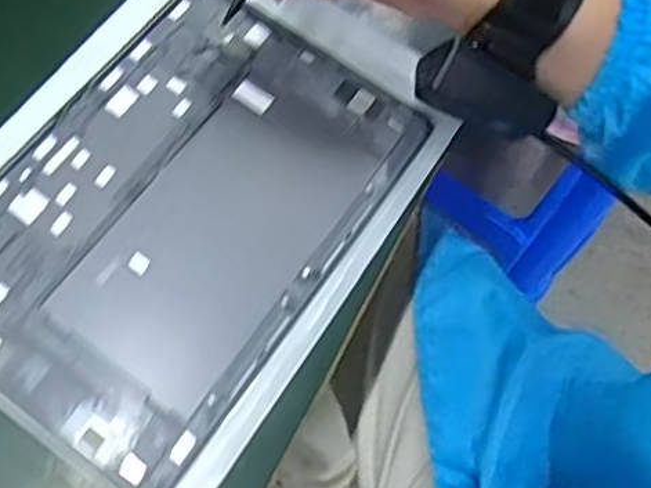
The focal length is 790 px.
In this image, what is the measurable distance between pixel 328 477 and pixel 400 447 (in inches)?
13.43

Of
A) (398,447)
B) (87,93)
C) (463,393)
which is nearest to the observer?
(87,93)

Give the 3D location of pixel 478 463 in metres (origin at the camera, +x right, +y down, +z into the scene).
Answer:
(0.093, 0.137, 0.519)

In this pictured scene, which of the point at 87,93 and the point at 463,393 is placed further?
the point at 463,393

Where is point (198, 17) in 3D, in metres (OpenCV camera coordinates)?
(-0.076, -0.134, 0.459)

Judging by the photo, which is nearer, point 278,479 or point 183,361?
point 183,361

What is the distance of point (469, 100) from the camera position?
1.375 feet

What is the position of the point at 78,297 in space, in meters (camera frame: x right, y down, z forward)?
(-0.123, 0.027, 0.383)

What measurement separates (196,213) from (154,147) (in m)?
0.045

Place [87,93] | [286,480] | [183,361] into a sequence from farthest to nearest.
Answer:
[286,480]
[87,93]
[183,361]

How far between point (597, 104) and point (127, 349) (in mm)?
269

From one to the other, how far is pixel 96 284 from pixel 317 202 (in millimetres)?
124

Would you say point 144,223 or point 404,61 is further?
point 404,61

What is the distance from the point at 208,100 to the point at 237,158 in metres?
0.040

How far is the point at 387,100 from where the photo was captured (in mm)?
457

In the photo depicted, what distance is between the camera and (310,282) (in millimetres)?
406

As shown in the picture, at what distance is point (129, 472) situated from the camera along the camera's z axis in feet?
1.167

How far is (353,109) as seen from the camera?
46.2 centimetres

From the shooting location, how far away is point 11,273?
380mm

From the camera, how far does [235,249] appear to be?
0.409 m

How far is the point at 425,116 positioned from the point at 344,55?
58 mm

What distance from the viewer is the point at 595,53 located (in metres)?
0.412

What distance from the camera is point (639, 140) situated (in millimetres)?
425
